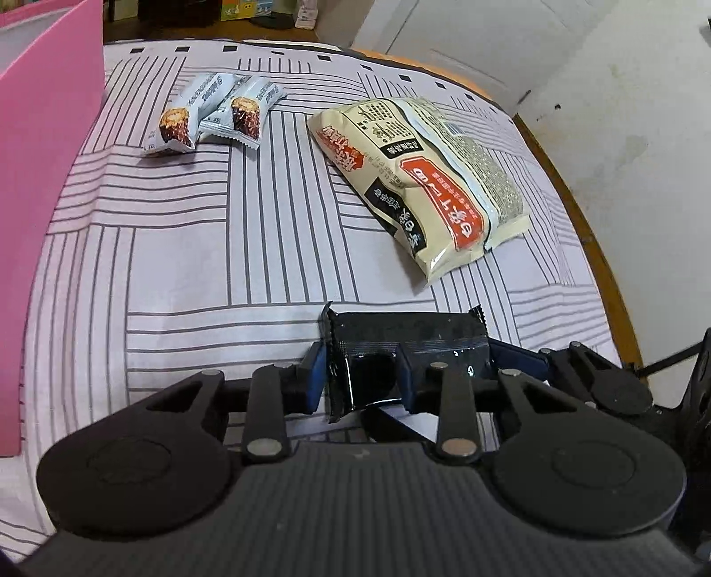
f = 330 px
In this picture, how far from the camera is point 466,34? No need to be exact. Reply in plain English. Somewhere near 41 inches.
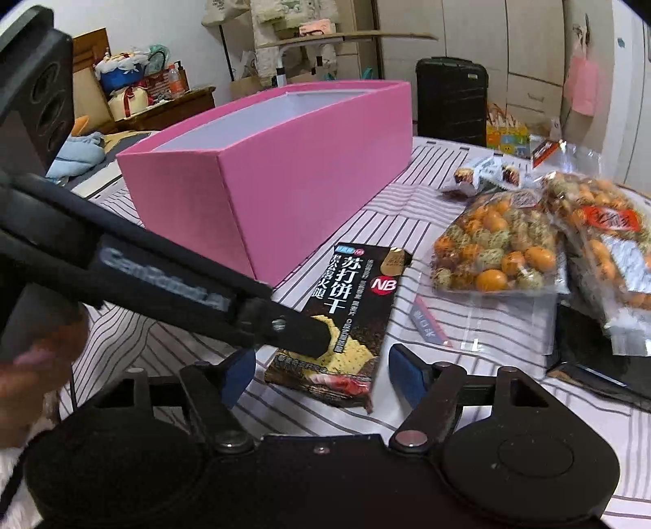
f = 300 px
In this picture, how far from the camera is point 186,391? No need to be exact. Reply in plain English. Somewhere near 3 inches.
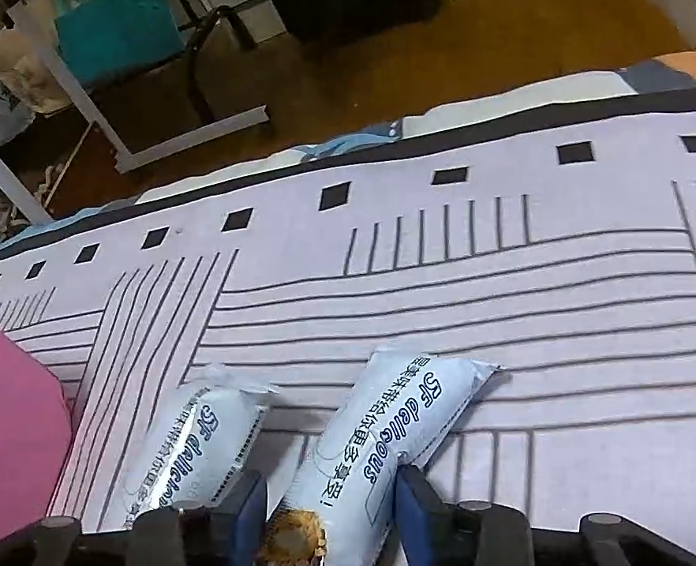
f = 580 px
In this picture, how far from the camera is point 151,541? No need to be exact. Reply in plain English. Somewhere near 3 inches.
